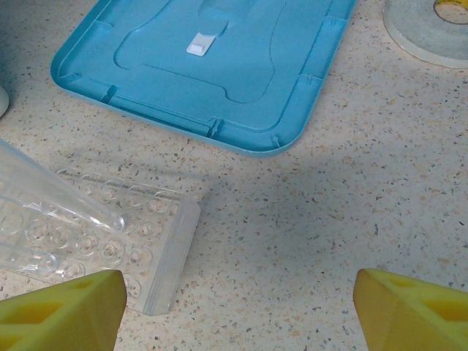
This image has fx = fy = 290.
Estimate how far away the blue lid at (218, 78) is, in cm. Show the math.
True span ≈ 24.9 cm
Edge pixels: (53, 78), (325, 78)
Span in pixels = 325 - 53 = 272 px
Depth = focal length × true span / span in pixels = 290 × 24.9 / 272 = 26.5 cm
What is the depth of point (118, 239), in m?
0.211
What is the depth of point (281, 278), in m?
0.193
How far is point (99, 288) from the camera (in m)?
0.078
